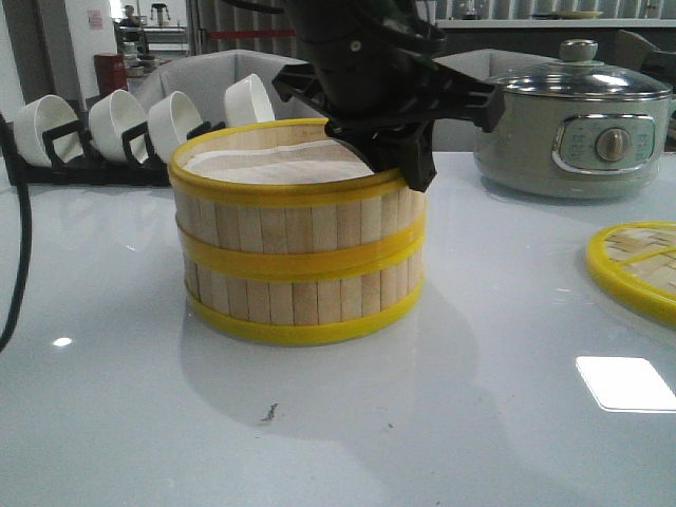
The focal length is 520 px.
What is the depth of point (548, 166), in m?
0.659
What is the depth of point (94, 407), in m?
0.343
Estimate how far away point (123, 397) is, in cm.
35.3
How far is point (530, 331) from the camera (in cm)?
42.4
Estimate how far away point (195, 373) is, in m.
0.377
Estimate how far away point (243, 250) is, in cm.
37.2
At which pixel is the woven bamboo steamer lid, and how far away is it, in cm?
(635, 261), 47.3 cm
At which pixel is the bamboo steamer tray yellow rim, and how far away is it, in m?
(292, 195), 0.351 m
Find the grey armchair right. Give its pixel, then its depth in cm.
(450, 135), 108.3 cm
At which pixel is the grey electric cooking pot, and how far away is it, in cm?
(577, 127), 62.8 cm
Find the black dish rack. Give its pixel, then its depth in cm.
(67, 149), 85.3 cm
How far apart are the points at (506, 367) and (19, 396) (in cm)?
34.1
